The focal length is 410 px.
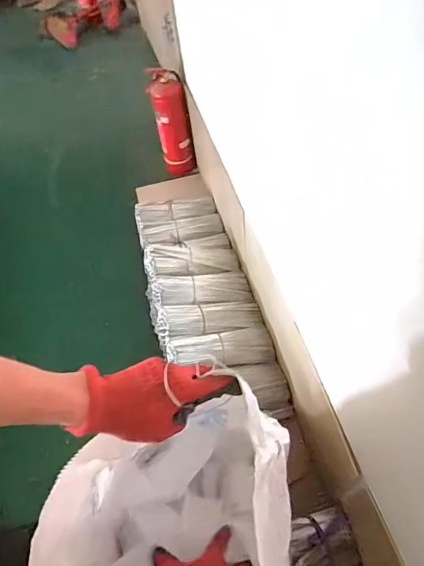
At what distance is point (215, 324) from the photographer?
1.259 m

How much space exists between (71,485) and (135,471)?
10.57 inches

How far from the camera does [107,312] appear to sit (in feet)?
6.305

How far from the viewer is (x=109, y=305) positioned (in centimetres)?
192.8

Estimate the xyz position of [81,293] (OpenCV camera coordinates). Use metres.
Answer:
(-0.614, 0.049, 1.949)

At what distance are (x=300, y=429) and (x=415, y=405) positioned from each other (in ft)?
1.931

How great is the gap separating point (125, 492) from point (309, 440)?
1.908 feet

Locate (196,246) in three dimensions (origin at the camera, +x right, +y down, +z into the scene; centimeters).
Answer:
(-5.6, -13.0, 149.4)

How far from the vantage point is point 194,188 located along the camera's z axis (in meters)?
1.727

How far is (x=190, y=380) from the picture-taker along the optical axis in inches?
16.81

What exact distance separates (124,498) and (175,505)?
3.36 inches

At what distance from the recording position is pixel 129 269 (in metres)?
1.943

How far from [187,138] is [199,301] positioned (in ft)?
2.354

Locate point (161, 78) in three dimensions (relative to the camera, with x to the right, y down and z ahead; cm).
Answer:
(-17.9, -72.8, 147.7)

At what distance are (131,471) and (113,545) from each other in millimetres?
112

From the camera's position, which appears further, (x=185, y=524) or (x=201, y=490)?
(x=201, y=490)

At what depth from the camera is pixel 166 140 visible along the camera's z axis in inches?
65.30

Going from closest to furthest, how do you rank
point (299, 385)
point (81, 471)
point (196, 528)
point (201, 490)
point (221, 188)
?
1. point (81, 471)
2. point (196, 528)
3. point (201, 490)
4. point (299, 385)
5. point (221, 188)

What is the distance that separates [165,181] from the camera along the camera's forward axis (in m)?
1.793

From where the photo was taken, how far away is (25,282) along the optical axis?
194.6 centimetres

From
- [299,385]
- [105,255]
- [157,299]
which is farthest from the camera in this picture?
[105,255]

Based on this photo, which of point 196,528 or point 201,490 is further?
point 201,490

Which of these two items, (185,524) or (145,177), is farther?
(145,177)
